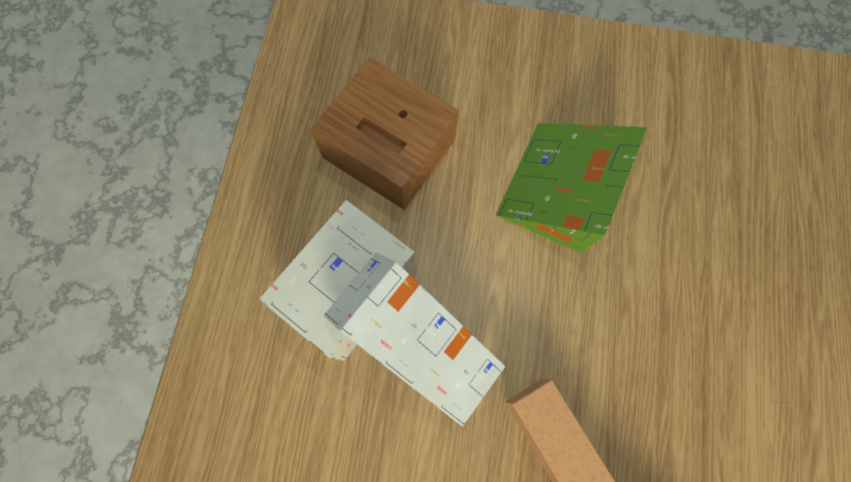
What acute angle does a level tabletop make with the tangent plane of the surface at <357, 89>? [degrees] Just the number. 0
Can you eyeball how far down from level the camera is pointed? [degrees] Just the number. 74
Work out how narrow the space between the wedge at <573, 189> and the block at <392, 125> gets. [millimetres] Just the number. 64
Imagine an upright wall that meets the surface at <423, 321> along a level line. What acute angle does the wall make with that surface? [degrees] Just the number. 51
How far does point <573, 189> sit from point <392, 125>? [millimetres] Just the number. 161
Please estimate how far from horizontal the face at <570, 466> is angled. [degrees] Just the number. 0
